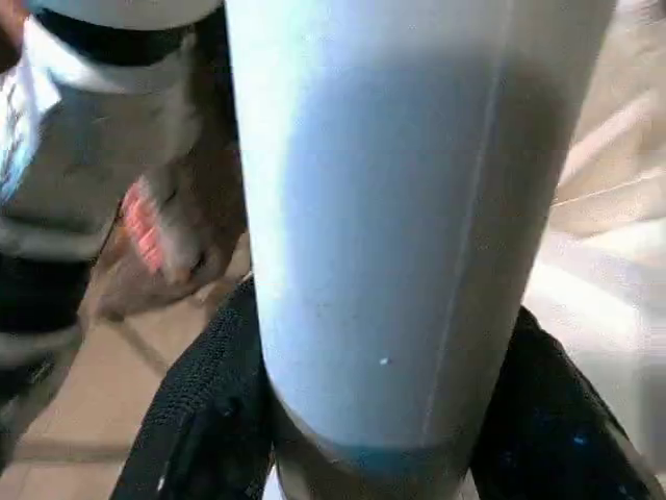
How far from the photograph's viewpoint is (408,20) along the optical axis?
4.0 centimetres

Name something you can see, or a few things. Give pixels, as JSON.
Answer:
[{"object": "tube", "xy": [405, 209]}]
